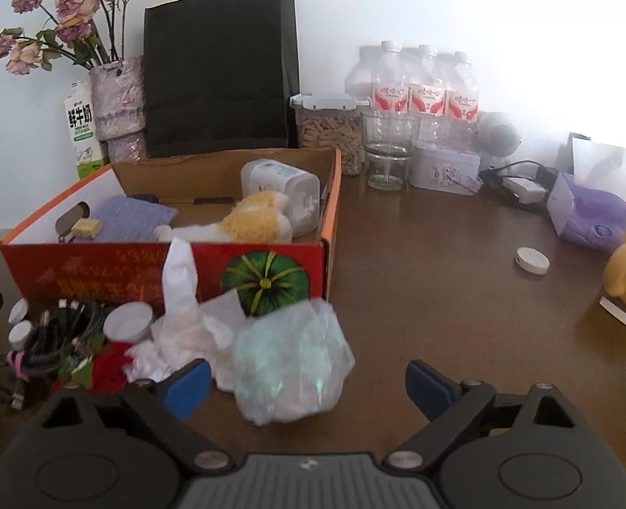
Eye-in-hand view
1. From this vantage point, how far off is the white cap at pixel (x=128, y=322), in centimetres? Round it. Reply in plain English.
The depth of the white cap at pixel (x=128, y=322) is 21 cm.
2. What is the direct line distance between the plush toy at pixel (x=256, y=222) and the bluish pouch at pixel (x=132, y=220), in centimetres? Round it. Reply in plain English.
The vector from the plush toy at pixel (x=256, y=222) to the bluish pouch at pixel (x=132, y=220) has a length of 18 cm.
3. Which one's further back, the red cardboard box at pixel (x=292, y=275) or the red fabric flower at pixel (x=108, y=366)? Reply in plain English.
As for the red cardboard box at pixel (x=292, y=275) and the red fabric flower at pixel (x=108, y=366), the farther away is the red cardboard box.
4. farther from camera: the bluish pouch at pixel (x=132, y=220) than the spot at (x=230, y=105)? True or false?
False
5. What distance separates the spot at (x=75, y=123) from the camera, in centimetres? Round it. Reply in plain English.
In this image, the depth of the spot at (x=75, y=123) is roughly 51 cm.
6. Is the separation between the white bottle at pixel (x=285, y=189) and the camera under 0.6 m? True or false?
True
